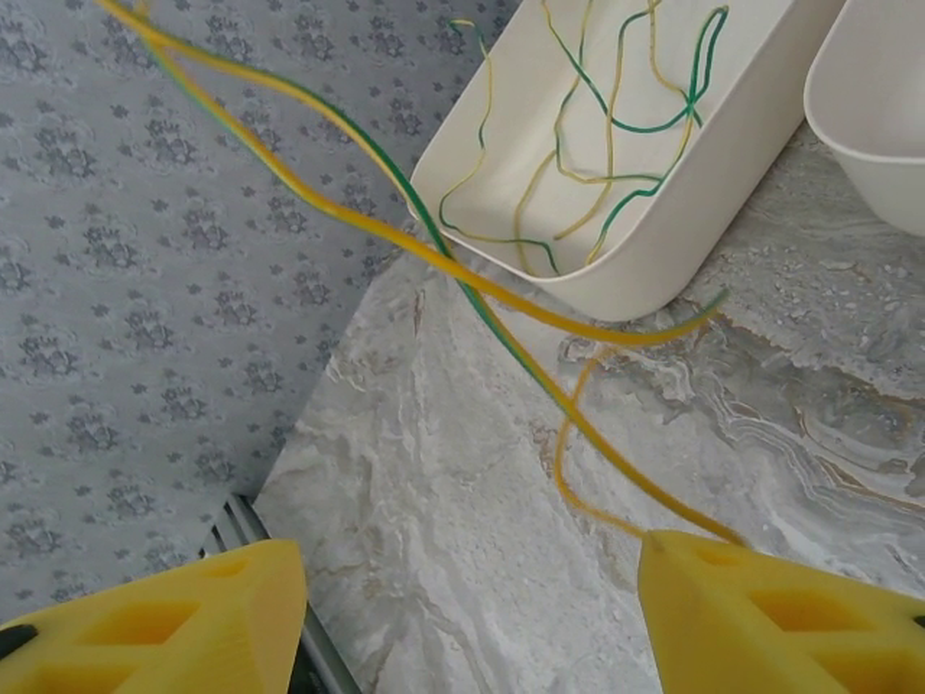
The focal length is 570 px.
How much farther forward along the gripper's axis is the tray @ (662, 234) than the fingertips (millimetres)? 215 mm
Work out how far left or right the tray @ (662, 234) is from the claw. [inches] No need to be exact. right: 4 in
